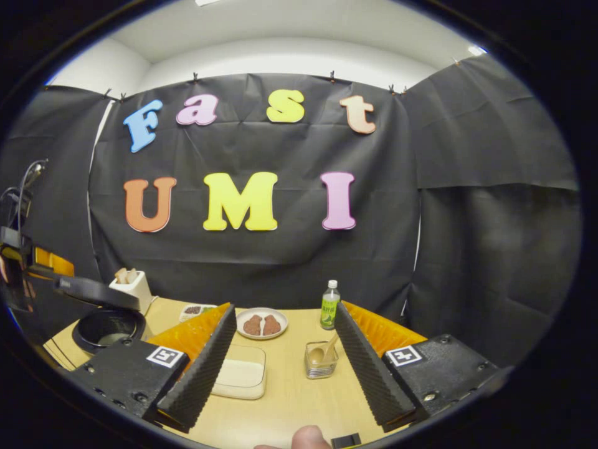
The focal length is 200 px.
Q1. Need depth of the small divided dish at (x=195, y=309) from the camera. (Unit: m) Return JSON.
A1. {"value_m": 0.680}

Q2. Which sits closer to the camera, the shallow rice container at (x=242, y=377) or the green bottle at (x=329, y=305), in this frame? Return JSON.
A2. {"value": "shallow rice container"}

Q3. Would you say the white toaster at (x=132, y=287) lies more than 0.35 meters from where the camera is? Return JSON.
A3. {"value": true}

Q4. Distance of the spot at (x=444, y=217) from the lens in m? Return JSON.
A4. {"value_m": 0.809}

